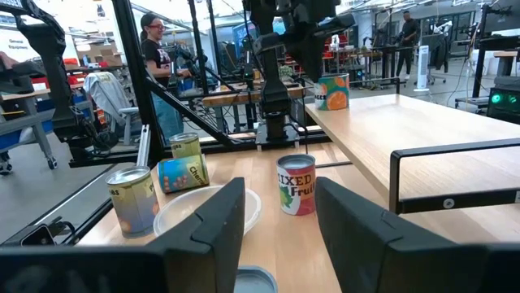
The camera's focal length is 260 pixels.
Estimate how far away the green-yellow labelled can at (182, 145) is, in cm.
59.4
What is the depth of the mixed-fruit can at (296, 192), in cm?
43.3
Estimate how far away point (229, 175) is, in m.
0.617
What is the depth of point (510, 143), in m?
0.176
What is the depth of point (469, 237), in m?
0.336
